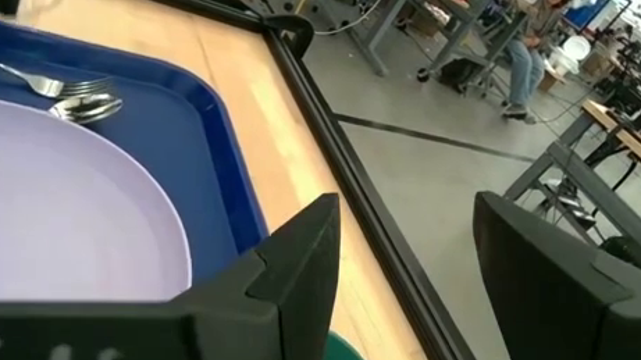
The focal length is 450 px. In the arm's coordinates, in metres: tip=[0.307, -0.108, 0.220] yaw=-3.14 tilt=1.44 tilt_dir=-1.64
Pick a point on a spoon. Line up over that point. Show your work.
Spoon: at (79, 110)
Going straight down, the gripper lands: below the picture
Gap right in the picture ≈ -0.164 m
Gap up in the picture ≈ 0.245 m
Picture right, in the arm's axes = (cos(yaw), sin(yaw)) = (cos(-3.14), sin(-3.14)) = (-1.000, -0.002)
Picture up, in the arm's axes = (-sin(yaw), cos(yaw)) = (0.002, -1.000)
Move = gap right × picture right + gap up × picture up = -0.164 × (-1.000, -0.002) + 0.245 × (0.002, -1.000) = (0.164, -0.245) m
Goal = tip + move = (0.307, -0.108) + (0.164, -0.245) = (0.471, -0.353) m
Distance to move = √(0.164² + (-0.245)²) = 0.295 m
Already lined up (within 0.02 m)? 0.295 ≥ 0.02, so no
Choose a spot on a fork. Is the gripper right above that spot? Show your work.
Fork: at (59, 89)
Going straight down, the gripper lands: below the picture
Gap right in the picture ≈ -0.191 m
Gap up in the picture ≈ 0.262 m
Picture right, in the arm's axes = (cos(yaw), sin(yaw)) = (cos(-3.14), sin(-3.14)) = (-1.000, -0.002)
Picture up, in the arm's axes = (-sin(yaw), cos(yaw)) = (0.002, -1.000)
Move = gap right × picture right + gap up × picture up = -0.191 × (-1.000, -0.002) + 0.262 × (0.002, -1.000) = (0.192, -0.262) m
Goal = tip + move = (0.307, -0.108) + (0.192, -0.262) = (0.499, -0.370) m
Distance to move = √(0.192² + (-0.262)²) = 0.325 m
Lined up (within 0.02 m)? 0.325 ≥ 0.02, so no
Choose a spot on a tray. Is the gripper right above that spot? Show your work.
Tray: at (170, 128)
Going straight down, the gripper lands: below the picture
Gap right in the picture ≈ -0.100 m
Gap up in the picture ≈ 0.291 m
Picture right, in the arm's axes = (cos(yaw), sin(yaw)) = (cos(-3.14), sin(-3.14)) = (-1.000, -0.002)
Picture up, in the arm's axes = (-sin(yaw), cos(yaw)) = (0.002, -1.000)
Move = gap right × picture right + gap up × picture up = -0.100 × (-1.000, -0.002) + 0.291 × (0.002, -1.000) = (0.101, -0.291) m
Goal = tip + move = (0.307, -0.108) + (0.101, -0.291) = (0.408, -0.399) m
Distance to move = √(0.101² + (-0.291)²) = 0.308 m
Lined up (within 0.02 m)? 0.308 ≥ 0.02, so no
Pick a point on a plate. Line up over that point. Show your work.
Plate: at (49, 221)
Going straight down, the gripper lands: below the picture
Gap right in the picture ≈ -0.121 m
Gap up in the picture ≈ 0.134 m
Picture right, in the arm's axes = (cos(yaw), sin(yaw)) = (cos(-3.14), sin(-3.14)) = (-1.000, -0.002)
Picture up, in the arm's axes = (-sin(yaw), cos(yaw)) = (0.002, -1.000)
Move = gap right × picture right + gap up × picture up = -0.121 × (-1.000, -0.002) + 0.134 × (0.002, -1.000) = (0.121, -0.134) m
Goal = tip + move = (0.307, -0.108) + (0.121, -0.134) = (0.428, -0.242) m
Distance to move = √(0.121² + (-0.134)²) = 0.181 m
Already lined up (within 0.02 m)? 0.181 ≥ 0.02, so no
